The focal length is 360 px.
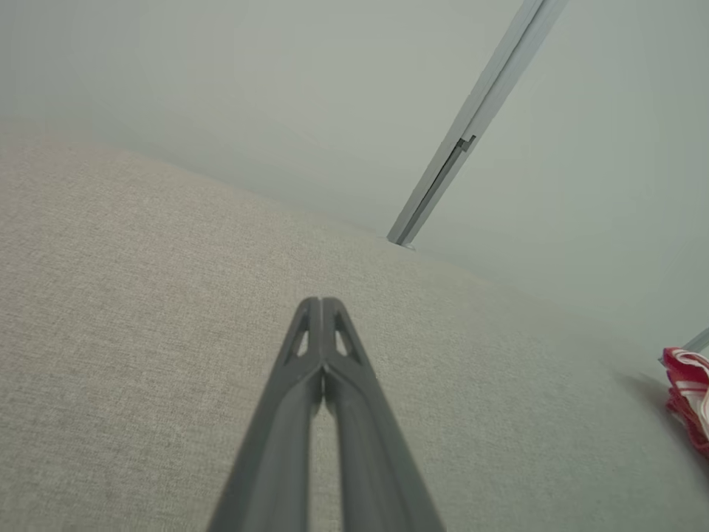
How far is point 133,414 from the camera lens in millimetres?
172

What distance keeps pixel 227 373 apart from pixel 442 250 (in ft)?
2.38

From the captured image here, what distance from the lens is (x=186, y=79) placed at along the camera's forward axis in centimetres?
60.9

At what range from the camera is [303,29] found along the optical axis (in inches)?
23.47

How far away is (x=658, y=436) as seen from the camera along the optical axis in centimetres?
40.0

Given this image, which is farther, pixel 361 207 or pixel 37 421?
pixel 361 207

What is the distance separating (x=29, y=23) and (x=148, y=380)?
701mm

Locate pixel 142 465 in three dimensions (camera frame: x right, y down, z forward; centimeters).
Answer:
(-10.0, 9.5, 15.7)

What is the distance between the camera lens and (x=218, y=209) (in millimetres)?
370

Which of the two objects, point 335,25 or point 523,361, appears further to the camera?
point 335,25

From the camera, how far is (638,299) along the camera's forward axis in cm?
102.8

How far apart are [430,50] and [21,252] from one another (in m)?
0.66

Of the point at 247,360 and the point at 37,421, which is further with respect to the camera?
the point at 247,360

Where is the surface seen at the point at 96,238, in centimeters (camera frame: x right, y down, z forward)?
(-19.5, -2.1, 25.6)

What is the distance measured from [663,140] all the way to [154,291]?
0.99 meters

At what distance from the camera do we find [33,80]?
573mm

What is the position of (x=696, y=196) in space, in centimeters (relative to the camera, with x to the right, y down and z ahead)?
(79.8, -16.1, 86.3)

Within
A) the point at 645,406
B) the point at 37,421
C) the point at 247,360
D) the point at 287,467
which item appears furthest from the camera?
the point at 645,406

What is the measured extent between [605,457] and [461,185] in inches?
22.84

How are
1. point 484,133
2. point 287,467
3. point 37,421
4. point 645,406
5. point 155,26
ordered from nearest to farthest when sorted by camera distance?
1. point 287,467
2. point 37,421
3. point 645,406
4. point 155,26
5. point 484,133

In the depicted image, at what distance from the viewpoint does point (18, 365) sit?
0.16m

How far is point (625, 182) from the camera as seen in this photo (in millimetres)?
824

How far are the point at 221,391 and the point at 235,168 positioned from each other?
0.59 meters
